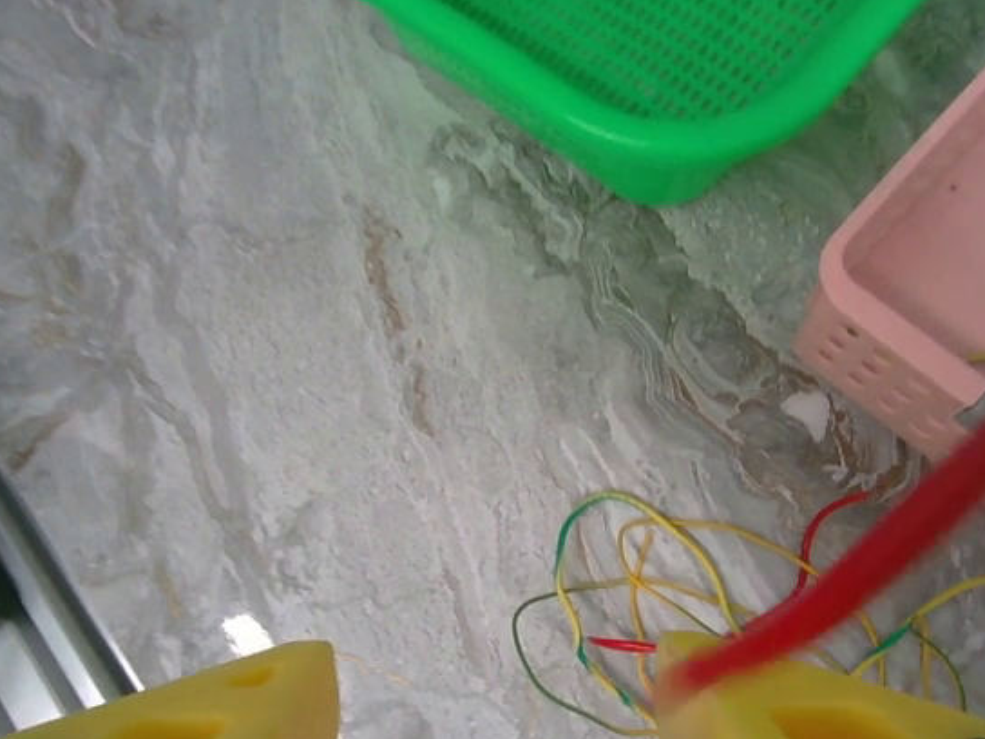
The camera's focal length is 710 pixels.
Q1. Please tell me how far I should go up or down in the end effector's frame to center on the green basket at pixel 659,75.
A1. Up by 69 millimeters.

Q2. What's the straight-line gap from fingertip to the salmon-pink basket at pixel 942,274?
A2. 301 millimeters.

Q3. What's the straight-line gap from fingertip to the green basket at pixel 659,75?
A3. 333 millimeters.

